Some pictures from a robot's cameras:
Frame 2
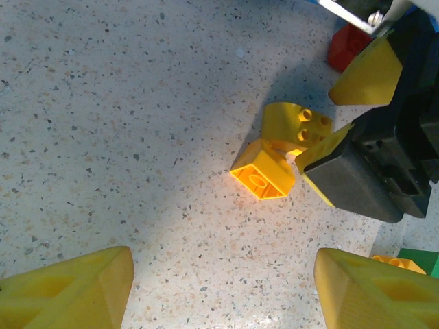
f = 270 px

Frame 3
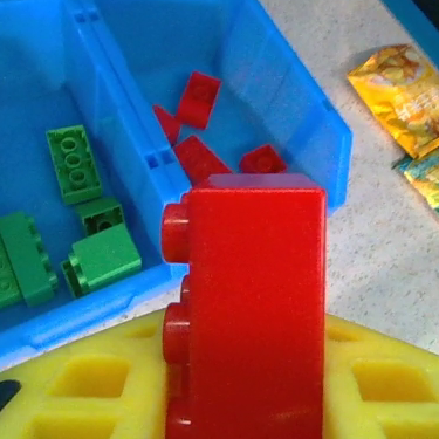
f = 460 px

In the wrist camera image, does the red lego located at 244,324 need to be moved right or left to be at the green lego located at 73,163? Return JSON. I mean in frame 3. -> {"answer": "left"}
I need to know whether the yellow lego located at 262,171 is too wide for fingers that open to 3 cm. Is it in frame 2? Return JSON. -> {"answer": true}
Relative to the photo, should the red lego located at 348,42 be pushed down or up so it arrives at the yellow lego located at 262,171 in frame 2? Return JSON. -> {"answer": "down"}
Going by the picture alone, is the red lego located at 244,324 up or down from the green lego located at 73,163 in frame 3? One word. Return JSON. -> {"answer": "down"}
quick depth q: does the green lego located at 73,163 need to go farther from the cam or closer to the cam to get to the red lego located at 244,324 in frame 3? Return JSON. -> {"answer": "closer"}
